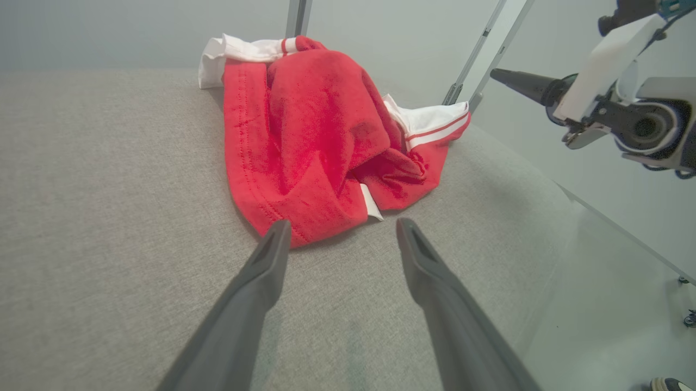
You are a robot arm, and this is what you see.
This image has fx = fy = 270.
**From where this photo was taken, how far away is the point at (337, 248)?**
Maybe 18.4cm.

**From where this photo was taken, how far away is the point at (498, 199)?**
Maybe 33.0cm.

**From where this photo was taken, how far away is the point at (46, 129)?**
Maybe 18.0cm.

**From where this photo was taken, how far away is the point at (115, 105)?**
Maybe 22.5cm.

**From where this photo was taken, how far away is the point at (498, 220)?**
Maybe 29.9cm.

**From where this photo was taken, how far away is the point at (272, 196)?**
Maybe 17.4cm.

